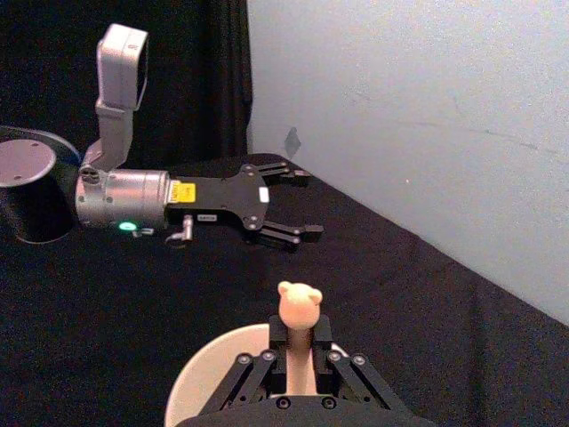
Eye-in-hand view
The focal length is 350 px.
### Determine whether pixel 78,83 is positioned at a distance of less than 33 cm from the camera.
Nope.

### Is the knob at 299,307 more in the foreground than pixel 102,193?
Yep.

### Which is further into the scene, pixel 64,265 or pixel 83,211?
Pixel 64,265.

### Estimate the true distance between the knob at 299,307 and pixel 169,221.
22.7 cm.

### What distance is pixel 169,221 from the camera at?
33.6 cm.

### Estimate the distance between the camera and pixel 191,375.
24.4 cm.

### What's the depth to pixel 309,101?
71.7 cm.

